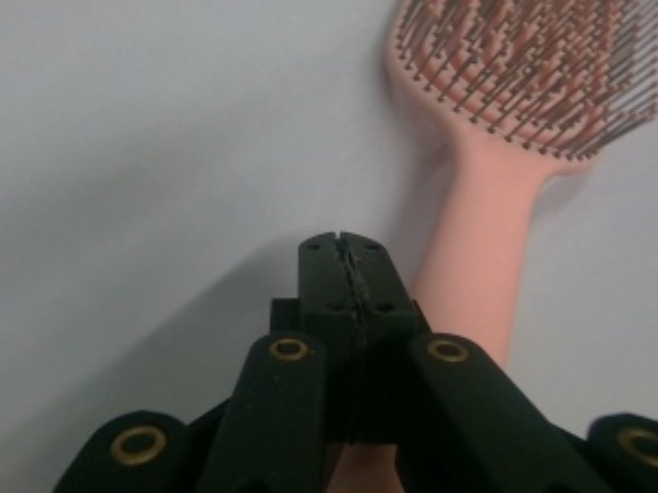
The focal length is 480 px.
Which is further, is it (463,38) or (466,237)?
(463,38)

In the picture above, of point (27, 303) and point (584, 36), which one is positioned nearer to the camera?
point (27, 303)

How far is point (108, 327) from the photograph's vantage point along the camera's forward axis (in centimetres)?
11.6

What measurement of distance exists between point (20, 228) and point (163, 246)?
0.118 feet

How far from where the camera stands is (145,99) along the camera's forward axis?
0.132 m

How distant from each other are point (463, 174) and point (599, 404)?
0.247ft

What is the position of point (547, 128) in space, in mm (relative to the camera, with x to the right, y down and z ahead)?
(62, -34, 139)

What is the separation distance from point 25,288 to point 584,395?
150mm

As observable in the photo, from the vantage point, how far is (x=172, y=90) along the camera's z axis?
0.442 ft

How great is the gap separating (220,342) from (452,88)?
0.312 feet

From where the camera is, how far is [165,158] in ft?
0.422

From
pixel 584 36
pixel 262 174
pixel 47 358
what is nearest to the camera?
pixel 47 358

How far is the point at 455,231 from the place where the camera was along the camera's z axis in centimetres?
11.5

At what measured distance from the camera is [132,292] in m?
0.120

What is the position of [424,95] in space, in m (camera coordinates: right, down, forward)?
(0.027, -0.043, 0.136)

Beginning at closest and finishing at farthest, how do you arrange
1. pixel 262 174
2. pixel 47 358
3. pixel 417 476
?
pixel 417 476 → pixel 47 358 → pixel 262 174

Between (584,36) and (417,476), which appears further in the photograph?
(584,36)

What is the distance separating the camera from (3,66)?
0.125 metres

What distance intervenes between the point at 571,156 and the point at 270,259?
3.71 inches

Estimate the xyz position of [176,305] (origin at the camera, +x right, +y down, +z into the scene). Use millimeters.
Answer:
(-40, 15, 121)

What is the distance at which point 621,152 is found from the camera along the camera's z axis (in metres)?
0.166

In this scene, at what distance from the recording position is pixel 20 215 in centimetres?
11.6

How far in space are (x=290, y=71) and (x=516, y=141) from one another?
69 millimetres
